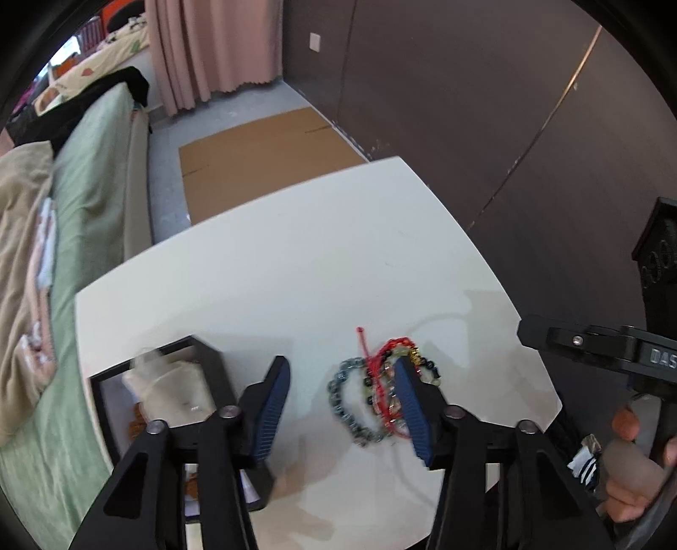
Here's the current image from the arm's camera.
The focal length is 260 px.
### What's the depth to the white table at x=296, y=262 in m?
0.235

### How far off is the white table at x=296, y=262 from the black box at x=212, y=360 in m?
0.115

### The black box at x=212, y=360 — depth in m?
0.164

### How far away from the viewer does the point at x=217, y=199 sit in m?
0.810

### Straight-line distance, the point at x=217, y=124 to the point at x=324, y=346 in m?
1.333

